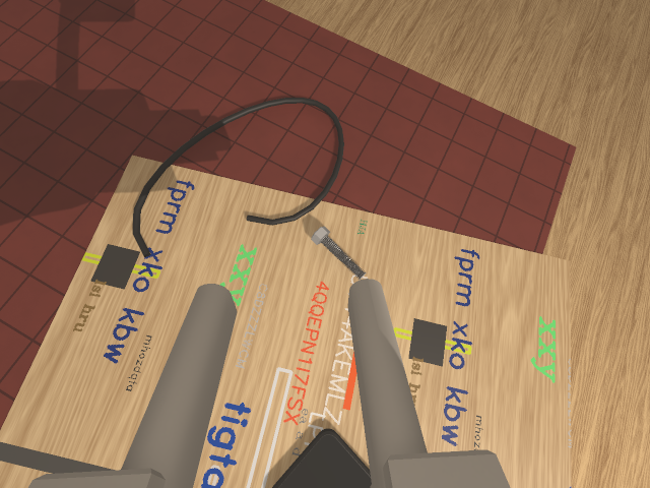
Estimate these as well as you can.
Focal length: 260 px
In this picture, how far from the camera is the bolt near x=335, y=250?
9.3 inches
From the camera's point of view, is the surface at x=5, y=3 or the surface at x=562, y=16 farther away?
the surface at x=562, y=16
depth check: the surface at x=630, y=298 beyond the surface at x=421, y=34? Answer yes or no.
no
